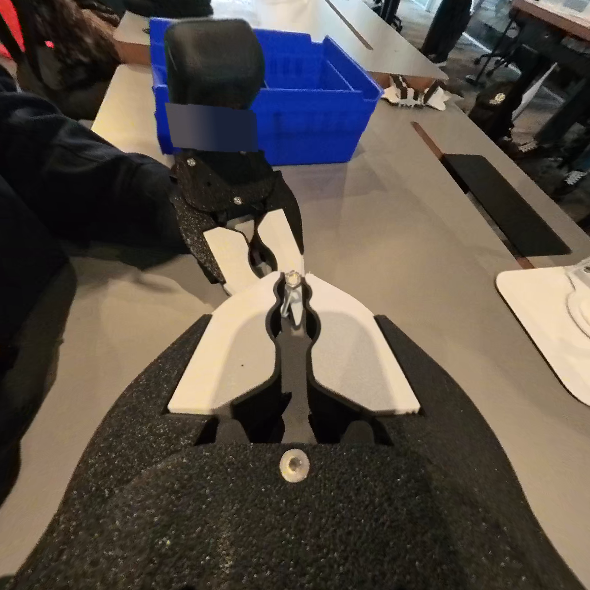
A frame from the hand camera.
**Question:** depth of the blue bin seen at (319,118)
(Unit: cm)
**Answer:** Roughly 33.2 centimeters.

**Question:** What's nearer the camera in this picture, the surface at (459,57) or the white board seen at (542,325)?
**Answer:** The white board seen at (542,325) is nearer.

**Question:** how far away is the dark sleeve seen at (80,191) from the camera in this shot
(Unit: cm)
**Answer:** That's 22.8 centimeters.

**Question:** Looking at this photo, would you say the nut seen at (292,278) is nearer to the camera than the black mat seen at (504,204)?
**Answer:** Yes.

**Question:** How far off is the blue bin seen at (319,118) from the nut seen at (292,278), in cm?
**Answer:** Around 29.8 centimeters.

